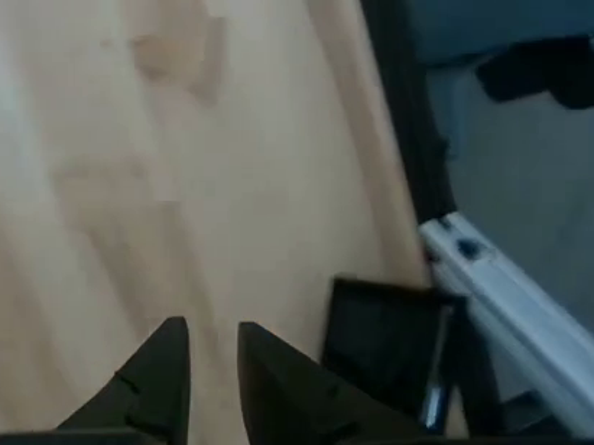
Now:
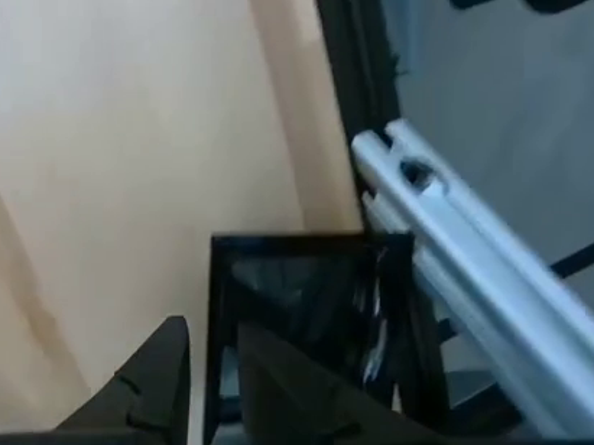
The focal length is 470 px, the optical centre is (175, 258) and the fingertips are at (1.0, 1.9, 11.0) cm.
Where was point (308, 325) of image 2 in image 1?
[392, 355]
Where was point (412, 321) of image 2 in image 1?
[472, 359]
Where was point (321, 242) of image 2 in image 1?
[401, 292]
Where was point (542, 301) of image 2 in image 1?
[571, 339]
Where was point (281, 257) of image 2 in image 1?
[374, 298]
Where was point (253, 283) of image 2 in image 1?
[355, 317]
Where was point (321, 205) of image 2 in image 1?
[400, 266]
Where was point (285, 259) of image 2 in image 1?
[377, 299]
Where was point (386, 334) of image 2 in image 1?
[450, 368]
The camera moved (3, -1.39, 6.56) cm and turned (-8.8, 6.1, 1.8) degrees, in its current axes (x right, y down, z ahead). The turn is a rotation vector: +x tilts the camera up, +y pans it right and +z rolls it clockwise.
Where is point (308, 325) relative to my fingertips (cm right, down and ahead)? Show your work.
Match in image 1: (392, 355)
Lens distortion: small
Without the rotation = (392, 355) rotated by (8.8, -6.1, -1.8) degrees = (332, 273)
Disparity in y = 273 − 325 = -52 px
Pixels from centre = 273 − 258 = 15 px
Depth = (focal length × move down − pixels from centre × move ahead) / disparity = (470 × (-1.39) − 15 × 6.56) / (-52) = (-653.3 − 98.4) / (-52) = -751.7 / (-52) = 14.5 cm
Right of the camera = (x − centre x) × depth / focal length = (308 − 175) × 14.5 / 470 = 4.1 cm
Down from the camera = (y − centre y) × depth / focal length = (325 − 258) × 14.5 / 470 = 2.1 cm
From the fingertips = (right, down, depth) − fingertips = (4.1, 2.1, 14.5) − (1.0, 1.9, 11.0) = (3.1, 0.2, 3.5) cm
Between the fingers? no
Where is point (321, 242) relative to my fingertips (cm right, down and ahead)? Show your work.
Match in image 1: (401, 292)
Lens distortion: small
Without the rotation = (401, 292) rotated by (8.8, -6.1, -1.8) degrees = (342, 214)
Disparity in y = 214 − 242 = -28 px
Pixels from centre = 214 − 258 = -44 px
Depth = (focal length × move down − pixels from centre × move ahead) / disparity = (470 × (-1.39) − (-44) × 6.56) / (-28) = (-653.3 − (-288.64)) / (-28) = -364.66 / (-28) = 13.0 cm
Right of the camera = (x − centre x) × depth / focal length = (321 − 175) × 13.0 / 470 = 4.0 cm
Down from the camera = (y − centre y) × depth / focal length = (242 − 258) × 13.0 / 470 = -0.4 cm
From the fingertips = (right, down, depth) − fingertips = (4.0, -0.4, 13.0) − (1.0, 1.9, 11.0) = (3.0, -2.3, 2.0) cm
Between the fingers? no
